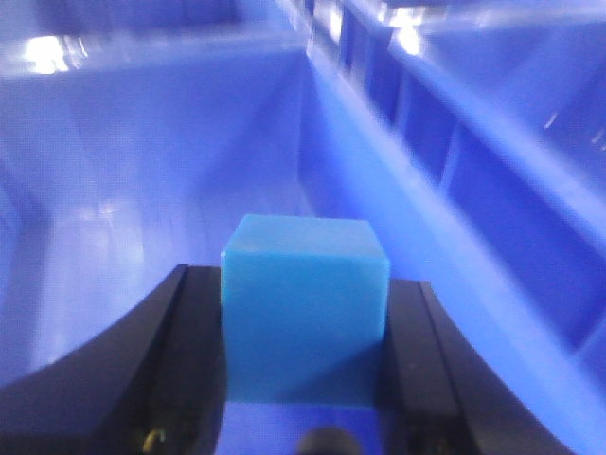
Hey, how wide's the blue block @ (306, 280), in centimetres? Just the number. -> 3.2
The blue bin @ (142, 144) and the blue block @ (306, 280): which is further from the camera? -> blue bin
